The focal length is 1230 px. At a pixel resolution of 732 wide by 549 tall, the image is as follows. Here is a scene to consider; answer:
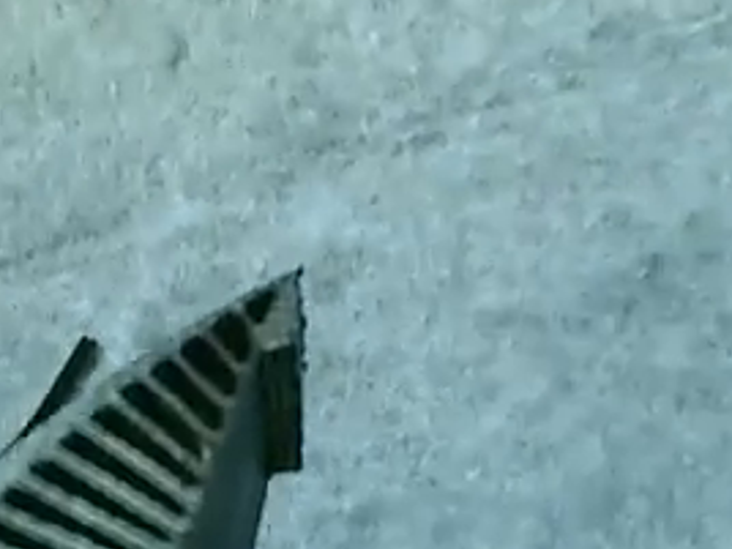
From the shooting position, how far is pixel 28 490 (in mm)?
98

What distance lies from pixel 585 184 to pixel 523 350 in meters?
0.036

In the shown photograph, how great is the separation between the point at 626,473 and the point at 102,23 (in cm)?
16.6

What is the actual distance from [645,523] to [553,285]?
48 mm

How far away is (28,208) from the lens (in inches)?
11.76

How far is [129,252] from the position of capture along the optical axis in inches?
11.28

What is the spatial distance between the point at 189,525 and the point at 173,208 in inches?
7.59

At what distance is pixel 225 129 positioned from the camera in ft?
0.934

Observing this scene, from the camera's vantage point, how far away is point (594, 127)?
255 mm

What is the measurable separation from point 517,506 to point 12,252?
0.136 m

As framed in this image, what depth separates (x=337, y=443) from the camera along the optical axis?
259 mm

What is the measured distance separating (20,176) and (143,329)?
54 millimetres

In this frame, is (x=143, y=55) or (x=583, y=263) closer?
(x=583, y=263)

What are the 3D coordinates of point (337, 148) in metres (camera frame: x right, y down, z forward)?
(-0.006, -0.028, 0.274)

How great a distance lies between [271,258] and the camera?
10.77 inches

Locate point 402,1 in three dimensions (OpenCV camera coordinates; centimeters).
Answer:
(0.8, -6.2, 27.6)

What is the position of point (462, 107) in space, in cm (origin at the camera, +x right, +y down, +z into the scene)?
(2.1, -3.6, 26.6)

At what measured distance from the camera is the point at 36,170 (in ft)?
0.986

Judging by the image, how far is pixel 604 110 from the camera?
0.255m

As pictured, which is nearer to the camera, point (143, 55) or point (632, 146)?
point (632, 146)
